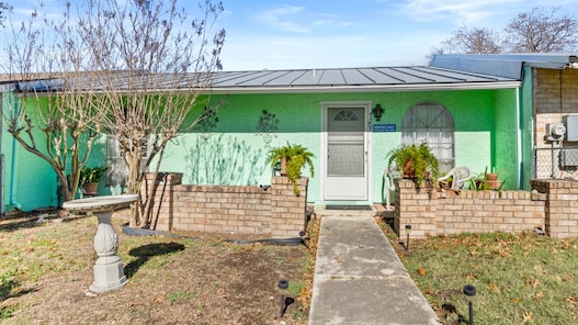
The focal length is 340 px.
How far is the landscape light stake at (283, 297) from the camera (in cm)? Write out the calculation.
Opposite edges: (282, 278), (282, 316)
Actual size ≈ 35.9 cm
Apparent size = 316 - 278 = 38 px
Distance from the camera = focal length × actual size / apparent size = 340 × 35.9 / 38 = 321.2 cm
